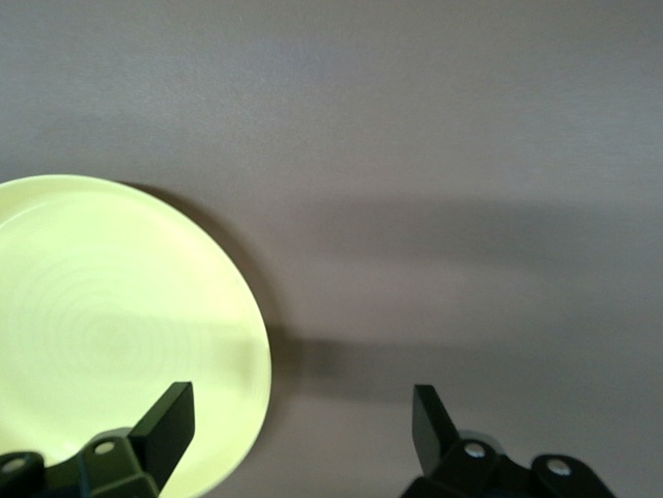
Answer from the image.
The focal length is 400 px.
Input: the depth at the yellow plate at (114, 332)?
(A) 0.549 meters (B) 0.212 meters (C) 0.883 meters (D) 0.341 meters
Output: B
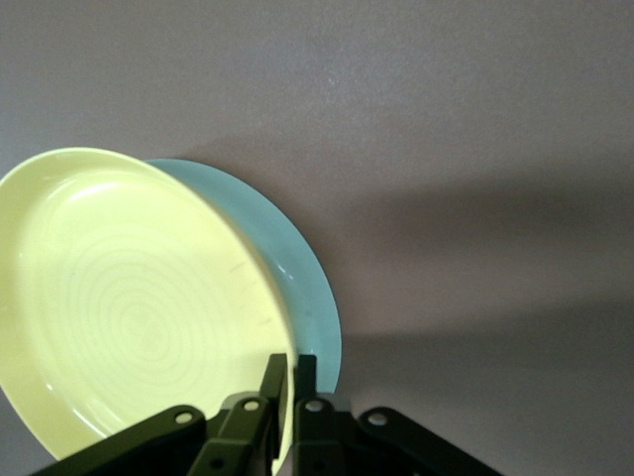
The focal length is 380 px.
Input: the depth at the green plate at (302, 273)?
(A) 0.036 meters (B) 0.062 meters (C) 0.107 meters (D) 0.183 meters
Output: D
